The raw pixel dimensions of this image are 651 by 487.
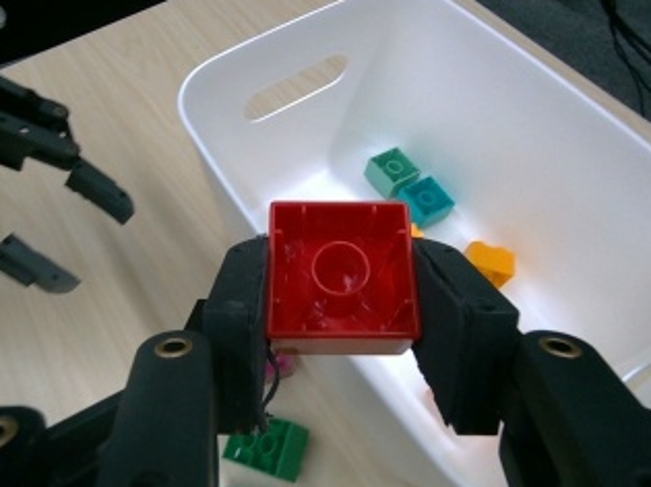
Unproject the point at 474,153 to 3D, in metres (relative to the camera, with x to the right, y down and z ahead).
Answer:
(0.105, -0.064, 0.326)

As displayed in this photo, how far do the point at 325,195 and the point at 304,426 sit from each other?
0.595ft

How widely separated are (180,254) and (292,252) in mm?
281

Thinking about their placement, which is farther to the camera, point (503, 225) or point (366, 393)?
point (503, 225)

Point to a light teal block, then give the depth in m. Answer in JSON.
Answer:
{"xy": [393, 170], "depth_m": 0.371}

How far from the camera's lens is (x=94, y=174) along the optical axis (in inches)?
9.73

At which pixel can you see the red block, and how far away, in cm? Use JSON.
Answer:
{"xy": [344, 275], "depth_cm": 9.6}

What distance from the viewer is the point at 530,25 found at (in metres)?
1.45

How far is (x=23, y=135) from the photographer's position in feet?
0.72

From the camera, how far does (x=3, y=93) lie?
0.22 meters

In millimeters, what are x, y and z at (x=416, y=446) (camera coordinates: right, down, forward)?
(33, 75, 168)

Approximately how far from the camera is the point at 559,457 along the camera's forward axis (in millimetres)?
53

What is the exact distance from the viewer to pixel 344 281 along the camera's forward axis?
9.7 centimetres

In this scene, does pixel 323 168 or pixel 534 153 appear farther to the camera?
pixel 323 168

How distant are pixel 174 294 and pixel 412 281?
10.96 inches

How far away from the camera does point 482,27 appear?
0.871 ft

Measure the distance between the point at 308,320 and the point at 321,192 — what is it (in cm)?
29.0

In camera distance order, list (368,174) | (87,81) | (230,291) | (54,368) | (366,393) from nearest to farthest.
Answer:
(230,291) → (366,393) → (54,368) → (368,174) → (87,81)

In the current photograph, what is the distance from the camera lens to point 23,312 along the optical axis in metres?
0.32

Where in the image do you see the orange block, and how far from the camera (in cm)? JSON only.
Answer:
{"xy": [490, 263], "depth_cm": 31.8}
